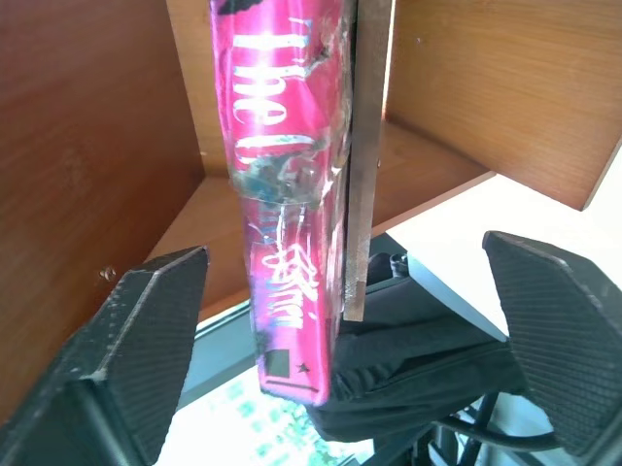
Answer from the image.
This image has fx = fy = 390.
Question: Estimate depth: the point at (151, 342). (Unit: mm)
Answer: 70 mm.

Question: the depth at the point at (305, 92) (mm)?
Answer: 78 mm.

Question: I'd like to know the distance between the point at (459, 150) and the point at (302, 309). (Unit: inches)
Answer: 10.7 in.

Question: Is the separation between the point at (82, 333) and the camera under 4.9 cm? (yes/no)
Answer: No.

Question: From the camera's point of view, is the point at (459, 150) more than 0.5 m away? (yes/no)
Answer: No.

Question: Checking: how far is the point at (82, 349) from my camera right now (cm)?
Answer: 6.0 cm.

